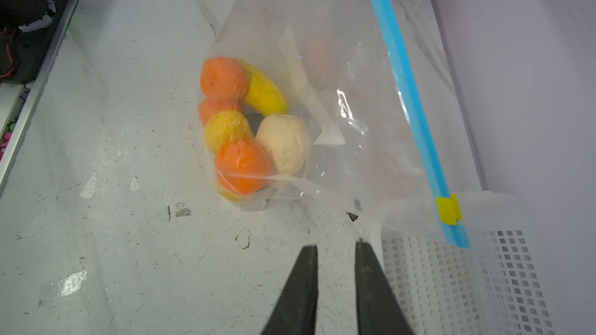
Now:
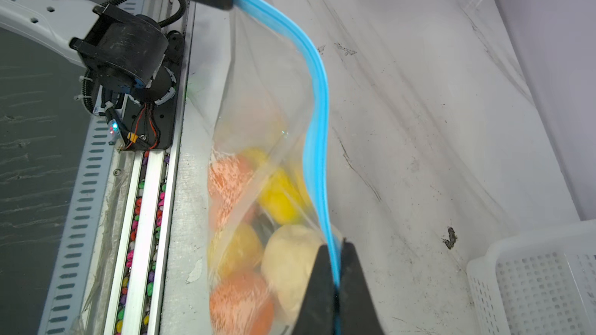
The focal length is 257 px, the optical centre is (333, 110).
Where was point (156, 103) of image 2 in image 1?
[21, 28]
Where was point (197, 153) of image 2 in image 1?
[68, 92]
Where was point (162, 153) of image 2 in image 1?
[19, 87]
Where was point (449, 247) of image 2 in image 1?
[352, 219]
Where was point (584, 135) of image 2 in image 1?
[494, 123]
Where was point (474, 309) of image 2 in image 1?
hidden
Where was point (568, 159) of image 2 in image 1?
[480, 147]
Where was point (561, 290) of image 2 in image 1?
[459, 267]
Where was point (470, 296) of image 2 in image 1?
hidden
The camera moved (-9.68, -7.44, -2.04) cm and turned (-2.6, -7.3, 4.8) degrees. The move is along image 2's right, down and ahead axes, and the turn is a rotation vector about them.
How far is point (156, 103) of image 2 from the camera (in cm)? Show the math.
In image 1: (21, 28)
Lens distortion: small
Without the rotation = (21, 28) rotated by (2.6, 7.3, -4.8) degrees = (83, 49)
Disparity in x = 83 - 156 = -73 px
Pixels from centre = 83 - 333 = -250 px
Depth = (focal length × move right - pixels from centre × move ahead) / disparity = (257 × (-9.68) - (-250) × (-2.04)) / (-73) = (-2487.76 - 510) / (-73) = -2997.76 / (-73) = 41.1 cm
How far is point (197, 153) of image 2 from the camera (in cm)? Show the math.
In image 1: (68, 92)
Lens distortion: small
Without the rotation = (68, 92) rotated by (2.6, 7.3, -4.8) degrees = (127, 101)
Disparity in x = 127 - 197 = -70 px
Pixels from centre = 127 - 333 = -206 px
Depth = (focal length × move right - pixels from centre × move ahead) / disparity = (257 × (-9.68) - (-206) × (-2.04)) / (-70) = (-2487.76 - 420.24) / (-70) = -2908 / (-70) = 41.5 cm
